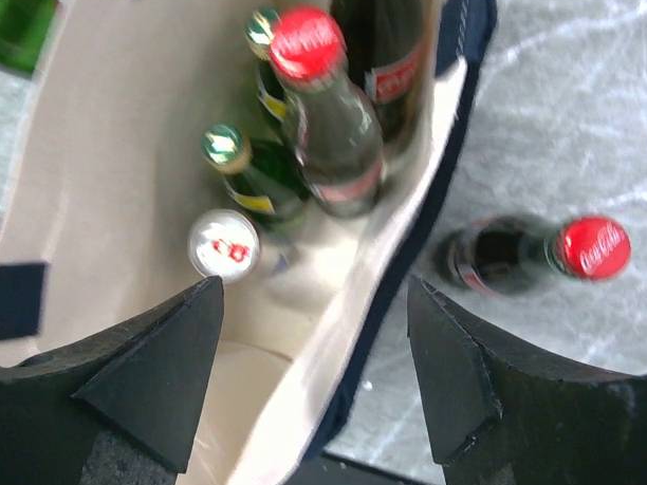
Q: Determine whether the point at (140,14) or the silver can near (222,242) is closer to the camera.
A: The point at (140,14).
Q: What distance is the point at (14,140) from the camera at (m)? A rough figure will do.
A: 0.47 m.
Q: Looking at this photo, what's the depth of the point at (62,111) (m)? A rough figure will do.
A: 0.21 m.
